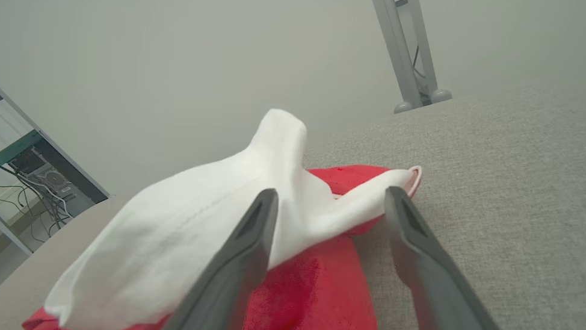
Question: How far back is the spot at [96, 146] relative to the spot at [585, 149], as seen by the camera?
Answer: 76.6 cm.

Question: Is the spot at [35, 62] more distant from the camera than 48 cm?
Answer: yep

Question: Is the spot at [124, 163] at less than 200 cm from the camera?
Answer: yep

